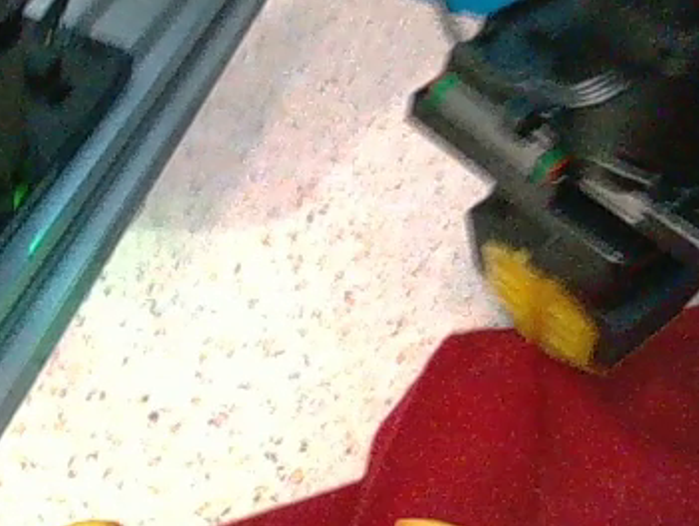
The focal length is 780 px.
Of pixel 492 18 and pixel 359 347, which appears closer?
pixel 492 18

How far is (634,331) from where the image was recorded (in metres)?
0.204

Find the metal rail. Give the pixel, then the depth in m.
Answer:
(4, 321), 0.236 m

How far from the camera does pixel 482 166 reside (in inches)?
7.75

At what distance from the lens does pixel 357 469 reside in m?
0.230

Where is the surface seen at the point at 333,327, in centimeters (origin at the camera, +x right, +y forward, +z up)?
(-0.6, 26.3, -2.2)

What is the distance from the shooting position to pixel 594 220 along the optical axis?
7.43 inches

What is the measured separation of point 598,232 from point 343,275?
0.110 m

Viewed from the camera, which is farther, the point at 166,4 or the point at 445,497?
the point at 166,4

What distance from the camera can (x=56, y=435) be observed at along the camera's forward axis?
0.208 meters

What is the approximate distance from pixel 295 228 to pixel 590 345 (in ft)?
0.382

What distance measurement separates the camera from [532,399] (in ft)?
0.818

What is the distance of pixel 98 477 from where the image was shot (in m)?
0.204

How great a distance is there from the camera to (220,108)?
324 millimetres

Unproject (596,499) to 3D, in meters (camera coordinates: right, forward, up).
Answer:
(0.070, 0.234, -0.068)

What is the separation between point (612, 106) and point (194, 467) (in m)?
0.140

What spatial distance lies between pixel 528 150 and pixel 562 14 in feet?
0.154

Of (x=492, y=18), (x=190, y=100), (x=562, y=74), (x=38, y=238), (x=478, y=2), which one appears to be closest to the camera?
(x=562, y=74)
